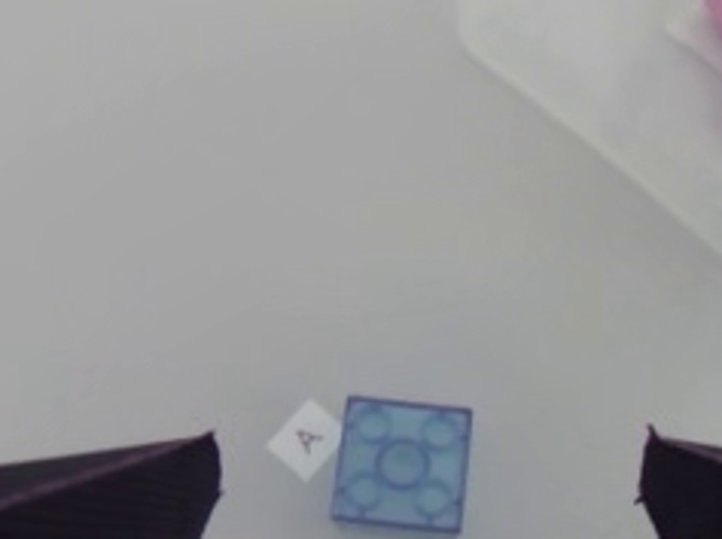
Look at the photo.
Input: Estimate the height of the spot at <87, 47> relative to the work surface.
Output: about 0 millimetres
